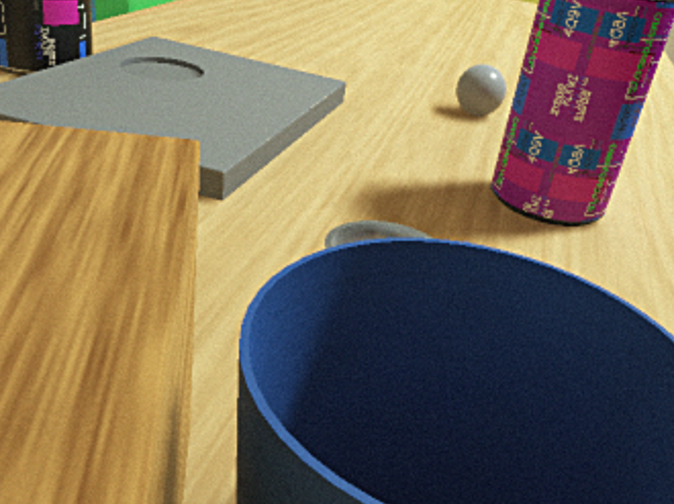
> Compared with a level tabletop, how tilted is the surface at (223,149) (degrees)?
0 deg.
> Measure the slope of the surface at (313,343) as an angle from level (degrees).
87 deg.
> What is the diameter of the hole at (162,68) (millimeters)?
53 mm.
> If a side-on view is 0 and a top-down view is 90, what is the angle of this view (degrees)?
28 deg.
